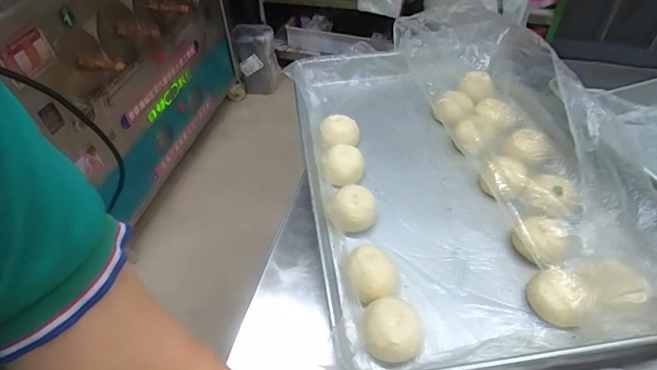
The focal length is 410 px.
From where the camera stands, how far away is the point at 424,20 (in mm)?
854

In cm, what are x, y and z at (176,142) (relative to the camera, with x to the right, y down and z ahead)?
(-69.4, -19.4, 188.8)

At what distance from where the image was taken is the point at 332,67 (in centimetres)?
83.3

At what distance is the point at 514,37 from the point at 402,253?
44.8 centimetres

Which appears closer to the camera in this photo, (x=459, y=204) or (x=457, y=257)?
(x=457, y=257)

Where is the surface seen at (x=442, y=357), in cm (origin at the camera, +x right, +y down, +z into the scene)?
(12.5, 18.9, 45.3)

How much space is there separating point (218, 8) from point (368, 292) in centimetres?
194.5

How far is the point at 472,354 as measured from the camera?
0.449 metres

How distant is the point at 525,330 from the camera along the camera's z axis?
471 millimetres

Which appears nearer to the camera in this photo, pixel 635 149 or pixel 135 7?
pixel 635 149

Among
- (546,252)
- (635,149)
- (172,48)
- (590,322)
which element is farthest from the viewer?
(172,48)

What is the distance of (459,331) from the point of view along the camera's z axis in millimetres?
475

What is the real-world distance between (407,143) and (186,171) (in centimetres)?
156.5

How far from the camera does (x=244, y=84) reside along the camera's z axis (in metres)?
2.478

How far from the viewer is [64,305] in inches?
7.48

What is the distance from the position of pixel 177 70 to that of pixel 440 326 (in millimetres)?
1700

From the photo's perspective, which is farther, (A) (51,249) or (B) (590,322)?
(B) (590,322)

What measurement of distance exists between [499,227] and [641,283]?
190 mm

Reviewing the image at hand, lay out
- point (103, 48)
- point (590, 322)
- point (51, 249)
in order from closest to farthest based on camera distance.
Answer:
1. point (51, 249)
2. point (590, 322)
3. point (103, 48)

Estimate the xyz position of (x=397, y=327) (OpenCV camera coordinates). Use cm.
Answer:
(7.4, 15.3, 44.3)

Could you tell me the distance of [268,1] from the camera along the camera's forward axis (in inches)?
102.79

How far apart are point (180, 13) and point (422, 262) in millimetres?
1477

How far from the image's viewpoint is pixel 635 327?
1.423ft
